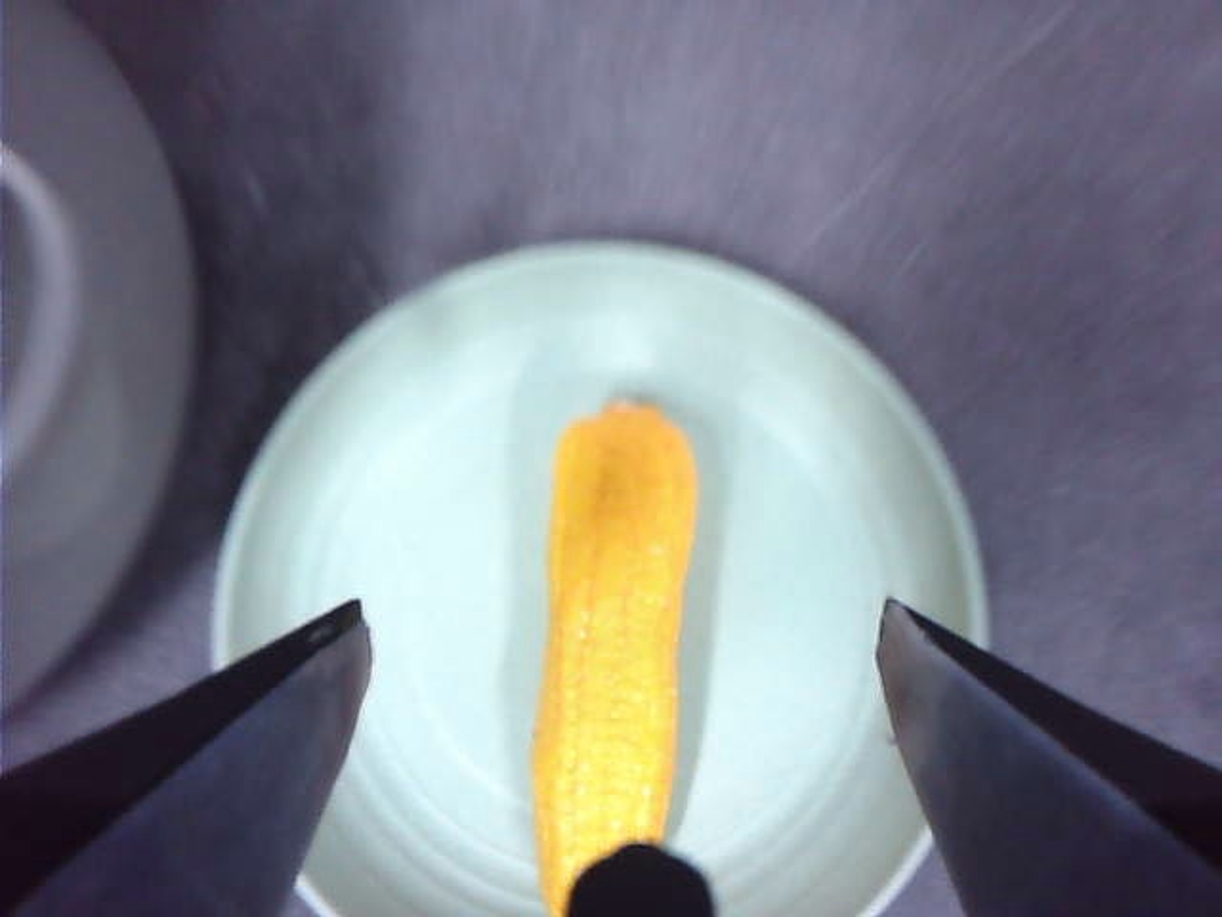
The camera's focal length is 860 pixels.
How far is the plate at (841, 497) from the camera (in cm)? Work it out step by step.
Real size ≈ 20.0 cm
Edge pixels: (218, 579), (984, 579)
Apparent size = 984 − 218 = 766 px
Depth = focal length × real size ÷ apparent size = 860 × 20.0 ÷ 766 = 22.5 cm
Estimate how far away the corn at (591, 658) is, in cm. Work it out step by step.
Real size ≈ 3.5 cm
Edge pixels: (542, 655), (679, 666)
Apparent size = √((679 − 542)² + (666 − 655)²) = 137 px
Depth = focal length × real size ÷ apparent size = 860 × 3.5 ÷ 137 = 22.0 cm
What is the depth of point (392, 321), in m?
0.234
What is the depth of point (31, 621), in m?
0.200
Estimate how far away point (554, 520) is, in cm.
21.8
